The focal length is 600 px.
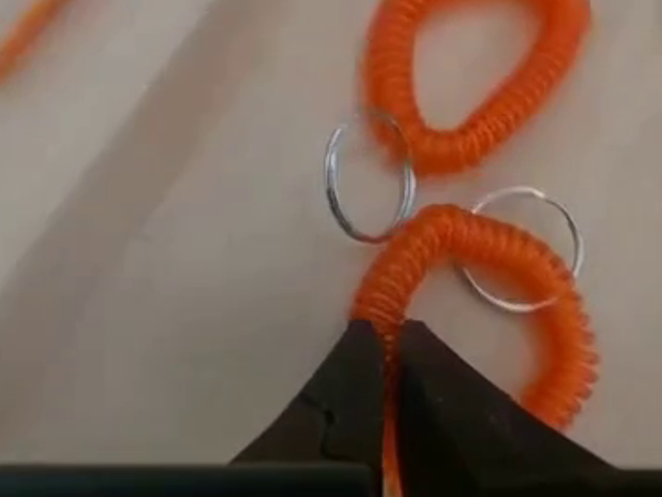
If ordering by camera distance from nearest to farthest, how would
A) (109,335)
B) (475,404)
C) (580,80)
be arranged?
(475,404)
(109,335)
(580,80)

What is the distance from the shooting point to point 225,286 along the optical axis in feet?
0.36

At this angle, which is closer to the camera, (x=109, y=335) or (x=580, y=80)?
(x=109, y=335)

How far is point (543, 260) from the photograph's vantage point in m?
0.11

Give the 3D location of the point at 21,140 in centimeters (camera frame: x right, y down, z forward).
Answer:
(-5.6, -2.0, 10.8)

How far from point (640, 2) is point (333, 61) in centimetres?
7.3

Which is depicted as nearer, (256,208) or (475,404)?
(475,404)

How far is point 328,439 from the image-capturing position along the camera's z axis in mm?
63

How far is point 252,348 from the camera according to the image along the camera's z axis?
10.8cm

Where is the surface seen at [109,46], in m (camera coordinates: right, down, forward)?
(-0.042, -0.039, 0.113)

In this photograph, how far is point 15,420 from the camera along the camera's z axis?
10.1cm

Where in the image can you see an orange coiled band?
(477,277)

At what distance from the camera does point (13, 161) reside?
10.7 centimetres

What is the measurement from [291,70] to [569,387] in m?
0.08

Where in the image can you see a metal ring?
(370, 175)

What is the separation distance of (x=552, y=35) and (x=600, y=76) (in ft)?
0.05

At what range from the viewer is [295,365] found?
0.11 m

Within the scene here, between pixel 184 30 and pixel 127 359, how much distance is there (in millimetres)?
63

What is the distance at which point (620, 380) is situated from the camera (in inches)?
4.60
